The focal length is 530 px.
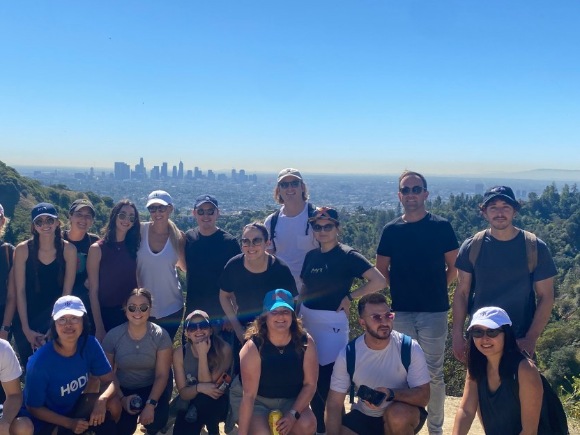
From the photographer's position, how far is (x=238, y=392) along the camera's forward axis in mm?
4971

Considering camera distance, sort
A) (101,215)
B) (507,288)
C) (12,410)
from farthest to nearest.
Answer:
(101,215)
(507,288)
(12,410)

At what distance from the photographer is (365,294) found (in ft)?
16.4

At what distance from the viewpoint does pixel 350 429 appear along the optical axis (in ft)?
15.5

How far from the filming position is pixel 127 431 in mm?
4872

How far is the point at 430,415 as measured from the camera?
18.3ft

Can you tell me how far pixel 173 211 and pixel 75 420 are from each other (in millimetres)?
2498

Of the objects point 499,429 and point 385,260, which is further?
point 385,260

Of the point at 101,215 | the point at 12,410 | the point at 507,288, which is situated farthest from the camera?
the point at 101,215

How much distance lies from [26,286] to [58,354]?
44.4 inches

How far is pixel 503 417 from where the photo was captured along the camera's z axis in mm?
4220

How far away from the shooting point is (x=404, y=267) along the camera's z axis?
5.48 m

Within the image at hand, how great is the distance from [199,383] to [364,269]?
1952 mm

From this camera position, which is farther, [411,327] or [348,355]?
[411,327]

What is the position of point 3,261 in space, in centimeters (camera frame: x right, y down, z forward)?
(-299, 47, 516)

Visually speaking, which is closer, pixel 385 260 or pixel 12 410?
pixel 12 410

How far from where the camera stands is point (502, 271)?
4990 millimetres

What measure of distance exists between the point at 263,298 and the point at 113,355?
159 cm

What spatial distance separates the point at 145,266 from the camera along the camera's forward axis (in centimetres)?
564

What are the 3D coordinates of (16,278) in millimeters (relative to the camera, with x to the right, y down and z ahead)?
(-2834, 635, 5122)

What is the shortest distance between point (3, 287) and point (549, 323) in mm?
51401

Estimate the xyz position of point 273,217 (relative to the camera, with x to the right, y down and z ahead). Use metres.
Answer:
(-0.20, 0.01, 6.13)

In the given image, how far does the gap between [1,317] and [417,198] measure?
14.8 ft
